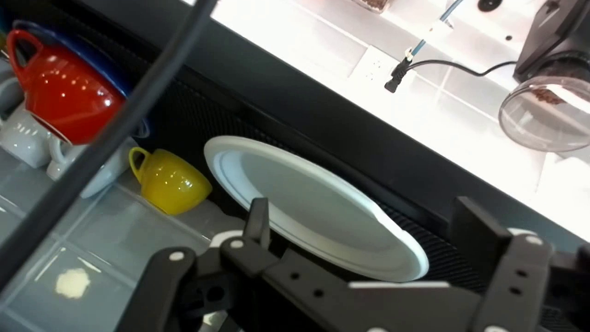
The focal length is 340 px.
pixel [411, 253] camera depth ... 251 millimeters
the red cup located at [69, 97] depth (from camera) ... 282 millimeters
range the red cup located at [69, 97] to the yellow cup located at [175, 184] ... 176 millimeters
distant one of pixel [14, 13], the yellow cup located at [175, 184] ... The yellow cup located at [175, 184]
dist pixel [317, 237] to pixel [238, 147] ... 168 millimeters
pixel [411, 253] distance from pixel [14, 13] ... 400 millimeters
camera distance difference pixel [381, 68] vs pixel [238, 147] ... 461 millimeters
